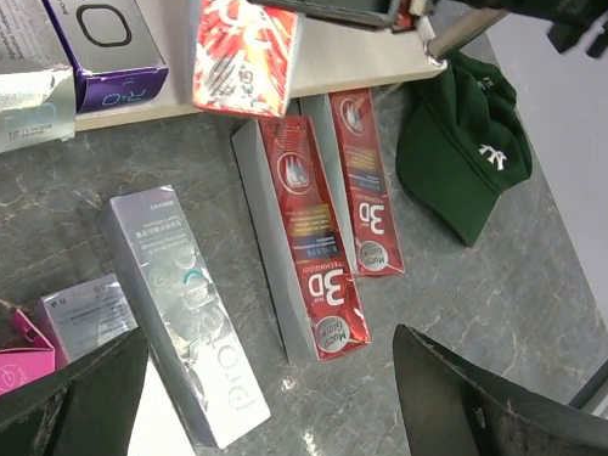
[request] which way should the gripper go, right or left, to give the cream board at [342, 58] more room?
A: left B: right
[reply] A
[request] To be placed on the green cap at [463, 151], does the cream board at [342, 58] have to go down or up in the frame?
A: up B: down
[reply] B
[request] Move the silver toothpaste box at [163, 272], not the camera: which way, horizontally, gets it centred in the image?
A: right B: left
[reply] A
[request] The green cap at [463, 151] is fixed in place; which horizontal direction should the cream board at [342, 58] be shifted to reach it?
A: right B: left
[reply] A
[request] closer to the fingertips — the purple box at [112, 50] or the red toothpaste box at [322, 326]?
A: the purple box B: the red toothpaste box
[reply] A
